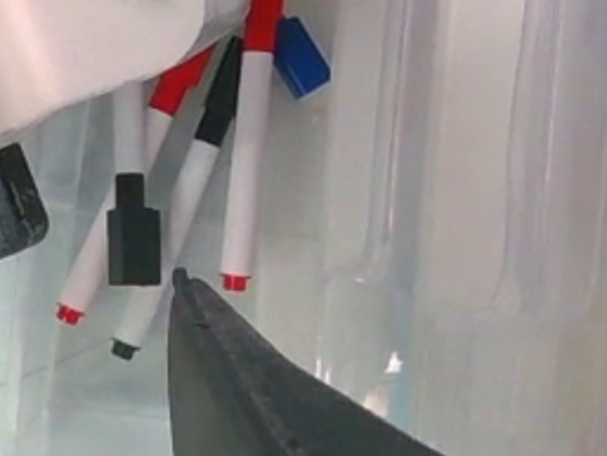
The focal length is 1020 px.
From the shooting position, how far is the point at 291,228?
33.7 centimetres

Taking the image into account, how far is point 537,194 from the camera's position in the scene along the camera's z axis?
204 millimetres

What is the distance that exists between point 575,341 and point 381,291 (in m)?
0.068

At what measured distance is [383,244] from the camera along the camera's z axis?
264mm

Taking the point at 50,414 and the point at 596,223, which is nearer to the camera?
the point at 596,223

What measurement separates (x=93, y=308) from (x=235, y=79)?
0.283ft

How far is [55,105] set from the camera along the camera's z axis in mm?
155

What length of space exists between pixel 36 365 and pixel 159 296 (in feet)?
0.154

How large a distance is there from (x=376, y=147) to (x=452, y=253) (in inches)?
2.48

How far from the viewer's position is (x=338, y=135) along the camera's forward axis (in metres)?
0.274

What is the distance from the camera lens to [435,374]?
212 millimetres

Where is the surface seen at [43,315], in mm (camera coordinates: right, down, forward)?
(-84, 28, 321)

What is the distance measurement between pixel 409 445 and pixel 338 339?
18.1cm

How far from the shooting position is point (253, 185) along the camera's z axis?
0.312 m

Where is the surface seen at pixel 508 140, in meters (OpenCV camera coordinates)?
(0.037, -0.017, 0.206)

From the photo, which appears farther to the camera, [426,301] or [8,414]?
[8,414]

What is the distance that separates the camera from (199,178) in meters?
0.315

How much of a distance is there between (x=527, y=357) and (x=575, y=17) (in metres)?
0.063

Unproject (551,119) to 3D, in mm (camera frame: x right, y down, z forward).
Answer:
(44, -20, 203)

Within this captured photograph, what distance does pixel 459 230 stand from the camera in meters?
0.210
